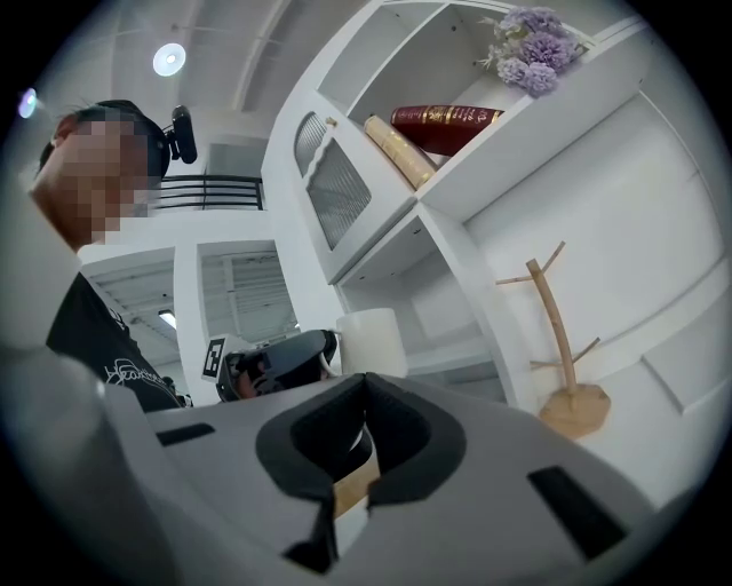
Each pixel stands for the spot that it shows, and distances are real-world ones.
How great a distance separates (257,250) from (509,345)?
2.075 meters

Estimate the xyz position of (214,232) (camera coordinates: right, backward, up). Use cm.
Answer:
(-143.7, -127.6, 53.9)

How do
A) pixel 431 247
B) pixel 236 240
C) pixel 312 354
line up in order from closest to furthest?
pixel 312 354 → pixel 431 247 → pixel 236 240

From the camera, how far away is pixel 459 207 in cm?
31.0

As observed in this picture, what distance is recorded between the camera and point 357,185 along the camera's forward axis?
325 mm

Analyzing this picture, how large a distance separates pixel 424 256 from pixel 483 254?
0.165 metres

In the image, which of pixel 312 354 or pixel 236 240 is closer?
pixel 312 354

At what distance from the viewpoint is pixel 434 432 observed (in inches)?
1.90

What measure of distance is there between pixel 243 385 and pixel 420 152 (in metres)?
0.444

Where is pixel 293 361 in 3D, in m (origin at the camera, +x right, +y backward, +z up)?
(-0.078, -0.168, -0.076)

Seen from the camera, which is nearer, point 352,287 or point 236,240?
point 352,287

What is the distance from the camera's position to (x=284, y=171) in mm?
1237

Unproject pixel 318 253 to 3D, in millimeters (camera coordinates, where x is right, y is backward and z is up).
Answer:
(-130, -453, 99)

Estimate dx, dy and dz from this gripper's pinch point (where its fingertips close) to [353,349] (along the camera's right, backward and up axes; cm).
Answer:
(-0.8, -9.6, -1.9)

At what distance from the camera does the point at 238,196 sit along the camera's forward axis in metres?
1.813

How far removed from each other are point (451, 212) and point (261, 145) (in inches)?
131.22

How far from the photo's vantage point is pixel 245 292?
8.006 feet

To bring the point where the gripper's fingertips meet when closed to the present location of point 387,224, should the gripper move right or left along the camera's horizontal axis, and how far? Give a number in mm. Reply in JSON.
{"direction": "right", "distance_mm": 42}

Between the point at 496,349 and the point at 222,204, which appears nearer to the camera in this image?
the point at 496,349

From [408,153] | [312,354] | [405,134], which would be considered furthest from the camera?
[405,134]

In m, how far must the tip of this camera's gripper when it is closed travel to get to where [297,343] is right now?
0.097

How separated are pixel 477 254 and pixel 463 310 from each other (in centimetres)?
16.8

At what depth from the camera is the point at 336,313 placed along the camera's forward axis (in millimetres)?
928

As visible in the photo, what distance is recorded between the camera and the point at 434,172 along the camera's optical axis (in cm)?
22.4

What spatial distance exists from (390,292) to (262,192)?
244.1 centimetres

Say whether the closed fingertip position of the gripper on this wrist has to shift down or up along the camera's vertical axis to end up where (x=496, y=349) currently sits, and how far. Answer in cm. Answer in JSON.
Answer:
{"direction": "down", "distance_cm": 2.6}

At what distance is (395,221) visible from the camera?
0.278m
